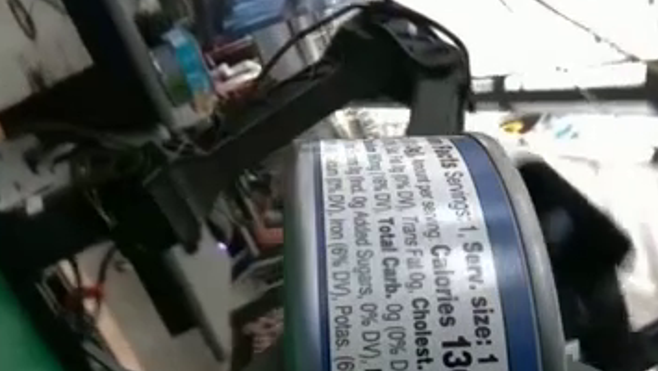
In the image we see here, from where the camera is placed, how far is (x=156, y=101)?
799 mm

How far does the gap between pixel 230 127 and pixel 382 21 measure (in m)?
0.160

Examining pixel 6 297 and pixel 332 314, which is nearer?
pixel 332 314

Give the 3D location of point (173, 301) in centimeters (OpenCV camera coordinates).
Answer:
(-21.4, 16.1, 82.9)

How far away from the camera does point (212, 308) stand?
89.2 centimetres

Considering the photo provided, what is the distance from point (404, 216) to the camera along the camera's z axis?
0.083 metres

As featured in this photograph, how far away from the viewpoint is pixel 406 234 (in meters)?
0.081

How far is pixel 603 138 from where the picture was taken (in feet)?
11.365

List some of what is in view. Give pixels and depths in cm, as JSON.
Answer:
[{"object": "blue-labelled can", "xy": [427, 347], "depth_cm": 7.2}]

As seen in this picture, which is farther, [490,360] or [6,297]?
[6,297]

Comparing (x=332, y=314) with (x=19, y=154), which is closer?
(x=332, y=314)

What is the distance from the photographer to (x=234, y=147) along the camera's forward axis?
510mm

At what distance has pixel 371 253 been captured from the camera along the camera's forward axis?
0.261ft

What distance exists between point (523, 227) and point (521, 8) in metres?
3.746

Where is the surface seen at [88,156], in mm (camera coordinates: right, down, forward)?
(-196, -22, 502)

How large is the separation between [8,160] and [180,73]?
328 mm

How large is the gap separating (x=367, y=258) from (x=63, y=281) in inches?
20.08

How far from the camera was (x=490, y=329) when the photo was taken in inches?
2.87
